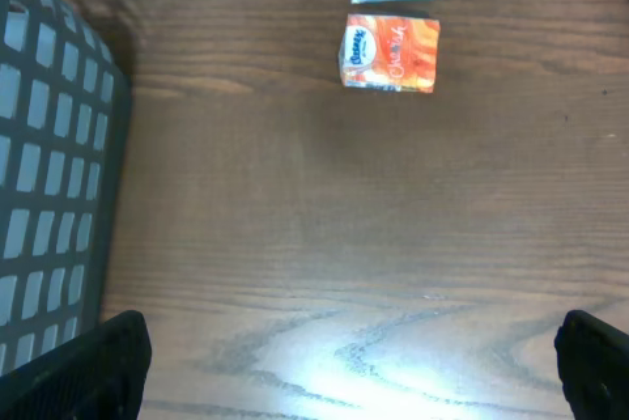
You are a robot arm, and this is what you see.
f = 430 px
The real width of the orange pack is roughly 0.072 m.
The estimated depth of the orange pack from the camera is 0.328 m.
